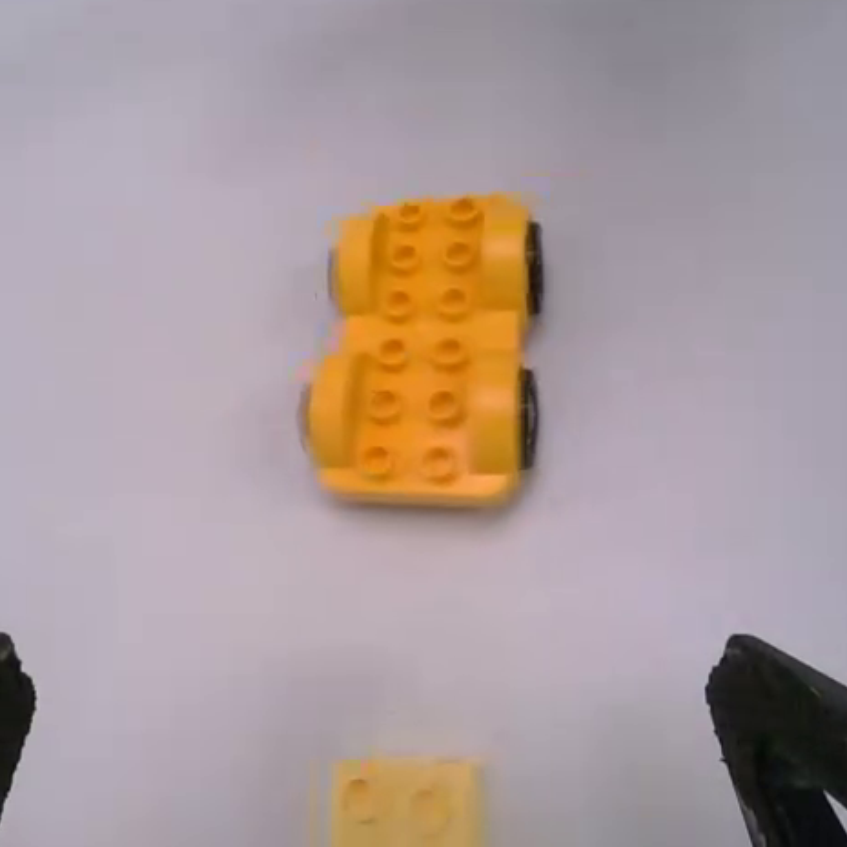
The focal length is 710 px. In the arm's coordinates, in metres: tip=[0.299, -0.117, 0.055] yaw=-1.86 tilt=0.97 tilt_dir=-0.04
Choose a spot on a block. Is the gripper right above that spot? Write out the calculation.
Block: pixel (405, 806)
Where the gripper would land: (493, 722)
Error right in the picture ≈ -0.016 m
Error up in the picture ≈ -0.017 m
Picture right, in the arm's axes = (cos(yaw), sin(yaw)) = (cos(-1.86), sin(-1.86)) = (-0.285, -0.958)
Picture up, in the arm's axes = (-sin(yaw), cos(yaw)) = (0.958, -0.285)
Move = error right × picture right + error up × picture up = -0.016 × (-0.285, -0.958) + (-0.017) × (0.958, -0.285) = (-0.012, 0.020) m
Target = tip + move = (0.299, -0.117) + (-0.012, 0.020) = (0.287, -0.097) m
Length of the move = √((-0.012)² + 0.020²) = 0.023 m
Lined up (within 0.02 m)? 0.023 ≥ 0.02, so no
